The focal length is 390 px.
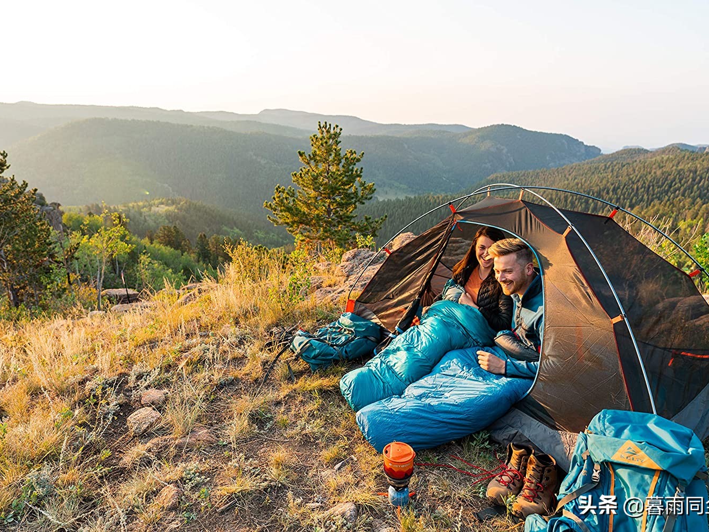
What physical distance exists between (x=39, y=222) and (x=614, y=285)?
23.4 metres

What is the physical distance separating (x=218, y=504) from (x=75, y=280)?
24165 mm

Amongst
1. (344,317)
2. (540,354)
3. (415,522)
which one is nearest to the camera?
(415,522)

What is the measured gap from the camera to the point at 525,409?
3261 millimetres

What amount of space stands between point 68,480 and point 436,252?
4.07 meters

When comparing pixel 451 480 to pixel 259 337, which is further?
pixel 259 337

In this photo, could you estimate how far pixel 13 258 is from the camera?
16492mm

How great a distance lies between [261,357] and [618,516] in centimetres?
350

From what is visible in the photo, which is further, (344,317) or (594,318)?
(344,317)

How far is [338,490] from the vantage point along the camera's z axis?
2874mm

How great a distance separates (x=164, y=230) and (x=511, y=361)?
66.0 metres

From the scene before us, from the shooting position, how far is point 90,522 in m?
2.57

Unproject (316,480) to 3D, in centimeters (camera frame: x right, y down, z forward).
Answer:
(-29, 165, 298)

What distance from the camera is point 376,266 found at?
7235mm

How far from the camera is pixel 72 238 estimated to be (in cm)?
2238

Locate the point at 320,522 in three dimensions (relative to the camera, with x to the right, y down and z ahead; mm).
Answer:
(-227, 1718, 2599)

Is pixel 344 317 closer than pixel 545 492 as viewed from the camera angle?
No

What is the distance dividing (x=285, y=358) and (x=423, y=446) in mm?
1987

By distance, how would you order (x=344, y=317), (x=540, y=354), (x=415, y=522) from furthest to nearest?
(x=344, y=317), (x=540, y=354), (x=415, y=522)

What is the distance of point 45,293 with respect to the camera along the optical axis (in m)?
18.0

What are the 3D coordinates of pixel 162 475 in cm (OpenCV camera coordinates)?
(-150, 163, 299)

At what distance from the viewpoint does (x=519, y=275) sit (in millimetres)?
3632

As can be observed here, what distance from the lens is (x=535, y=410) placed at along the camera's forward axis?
320 centimetres
